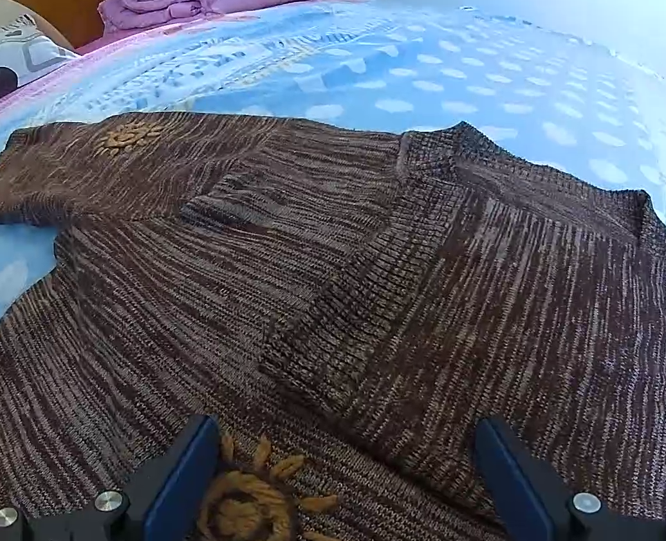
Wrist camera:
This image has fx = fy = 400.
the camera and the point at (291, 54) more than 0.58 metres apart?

nope

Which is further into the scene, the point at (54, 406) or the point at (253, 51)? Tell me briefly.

The point at (253, 51) sits farther back.

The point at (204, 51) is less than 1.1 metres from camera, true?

yep

